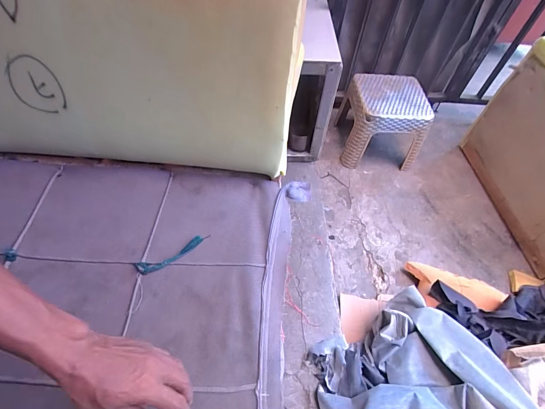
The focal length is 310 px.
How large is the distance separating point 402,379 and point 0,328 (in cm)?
79.8

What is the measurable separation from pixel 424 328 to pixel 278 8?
0.792m

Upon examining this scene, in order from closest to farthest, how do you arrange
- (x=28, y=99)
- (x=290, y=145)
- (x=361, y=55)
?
(x=28, y=99)
(x=290, y=145)
(x=361, y=55)

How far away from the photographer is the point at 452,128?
58.16 inches

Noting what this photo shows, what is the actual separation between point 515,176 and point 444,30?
1.993ft

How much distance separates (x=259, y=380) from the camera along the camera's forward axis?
49.4 centimetres

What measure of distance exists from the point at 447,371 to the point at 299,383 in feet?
1.138

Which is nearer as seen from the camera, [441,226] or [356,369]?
[356,369]

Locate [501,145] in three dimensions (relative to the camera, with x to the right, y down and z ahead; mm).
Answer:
(889, -228, 1221)

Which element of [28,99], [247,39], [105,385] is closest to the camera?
[105,385]

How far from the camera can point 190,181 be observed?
69.8 centimetres

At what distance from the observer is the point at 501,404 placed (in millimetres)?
652

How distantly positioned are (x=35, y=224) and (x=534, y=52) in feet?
4.735

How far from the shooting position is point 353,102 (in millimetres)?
1198

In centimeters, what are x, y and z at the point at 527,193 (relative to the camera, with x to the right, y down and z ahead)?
(92.6, -4.1, 114.2)

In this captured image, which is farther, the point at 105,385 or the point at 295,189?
the point at 295,189

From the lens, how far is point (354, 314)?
0.950 metres

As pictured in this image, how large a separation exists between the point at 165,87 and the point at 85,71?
0.438 ft

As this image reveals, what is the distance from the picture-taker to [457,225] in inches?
46.53

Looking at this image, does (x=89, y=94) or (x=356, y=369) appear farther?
(x=356, y=369)

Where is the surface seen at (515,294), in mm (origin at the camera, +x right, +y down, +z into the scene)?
(776, 288, 1004)

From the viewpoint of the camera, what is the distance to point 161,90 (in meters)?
0.569

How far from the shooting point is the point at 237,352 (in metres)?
0.519
